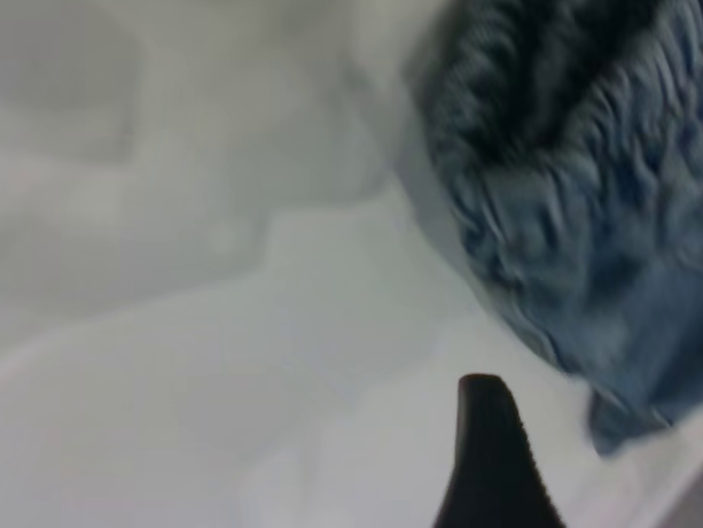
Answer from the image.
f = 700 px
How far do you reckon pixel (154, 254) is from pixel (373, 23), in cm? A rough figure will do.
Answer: 7 cm
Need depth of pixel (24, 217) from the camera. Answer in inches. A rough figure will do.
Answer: 5 in
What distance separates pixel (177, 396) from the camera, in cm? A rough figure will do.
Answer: 18 cm
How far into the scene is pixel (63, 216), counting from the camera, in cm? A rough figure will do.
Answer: 13 cm
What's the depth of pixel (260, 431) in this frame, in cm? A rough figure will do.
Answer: 21 cm
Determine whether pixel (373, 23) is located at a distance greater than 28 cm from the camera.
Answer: No
